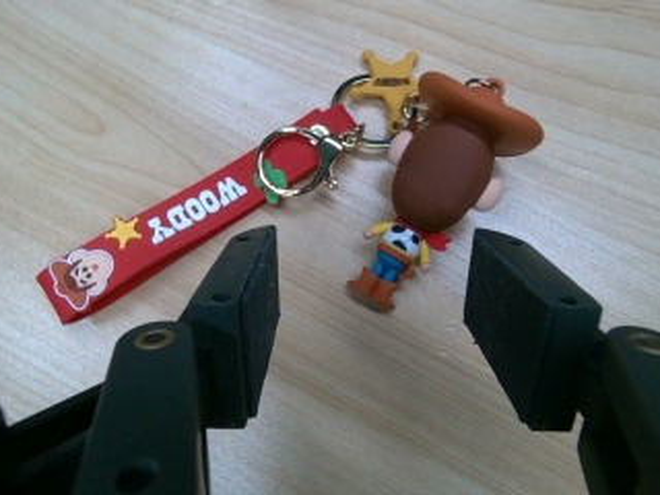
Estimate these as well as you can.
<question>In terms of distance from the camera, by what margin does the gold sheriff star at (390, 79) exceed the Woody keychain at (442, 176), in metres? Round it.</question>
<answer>Estimated 0.03 metres.</answer>
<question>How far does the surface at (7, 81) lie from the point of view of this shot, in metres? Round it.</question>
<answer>0.16 metres.</answer>
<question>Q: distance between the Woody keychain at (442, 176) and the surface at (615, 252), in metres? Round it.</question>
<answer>That's roughly 0.07 metres.</answer>
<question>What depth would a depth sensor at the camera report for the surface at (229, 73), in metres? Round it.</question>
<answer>Maybe 0.16 metres.</answer>
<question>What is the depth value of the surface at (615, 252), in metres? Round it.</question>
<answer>Around 0.15 metres.</answer>
